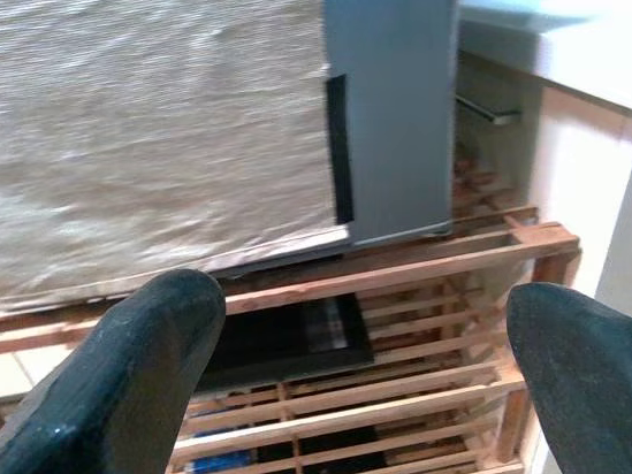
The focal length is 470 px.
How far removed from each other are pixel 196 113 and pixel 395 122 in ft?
0.487

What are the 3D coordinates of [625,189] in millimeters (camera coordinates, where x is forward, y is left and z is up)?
(376, -251, 39)

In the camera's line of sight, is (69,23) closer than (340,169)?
Yes

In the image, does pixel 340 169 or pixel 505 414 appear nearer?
pixel 340 169

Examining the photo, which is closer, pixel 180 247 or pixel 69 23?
pixel 69 23

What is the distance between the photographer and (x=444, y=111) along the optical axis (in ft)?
1.204

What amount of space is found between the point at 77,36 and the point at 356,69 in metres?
0.183

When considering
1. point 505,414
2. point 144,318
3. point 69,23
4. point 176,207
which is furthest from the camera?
point 505,414

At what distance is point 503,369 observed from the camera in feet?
1.790

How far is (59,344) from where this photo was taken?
414 millimetres

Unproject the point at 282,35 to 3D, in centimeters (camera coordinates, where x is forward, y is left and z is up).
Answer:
(31.6, 2.2, 13.4)

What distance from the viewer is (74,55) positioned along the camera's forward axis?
30.5 centimetres

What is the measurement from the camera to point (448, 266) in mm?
430

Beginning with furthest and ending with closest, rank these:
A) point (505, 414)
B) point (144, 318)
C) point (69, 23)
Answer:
point (505, 414), point (69, 23), point (144, 318)

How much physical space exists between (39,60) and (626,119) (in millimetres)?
424

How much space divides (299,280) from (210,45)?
0.204 meters

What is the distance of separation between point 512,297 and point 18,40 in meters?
0.331

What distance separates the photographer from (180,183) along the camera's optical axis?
358mm

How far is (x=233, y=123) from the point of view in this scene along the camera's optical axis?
341 millimetres

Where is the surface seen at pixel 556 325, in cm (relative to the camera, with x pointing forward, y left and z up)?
(8.4, -4.4, -1.6)

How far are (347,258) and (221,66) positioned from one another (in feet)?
0.631

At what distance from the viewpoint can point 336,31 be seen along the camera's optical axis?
32.1 centimetres

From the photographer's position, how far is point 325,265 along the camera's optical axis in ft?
1.376
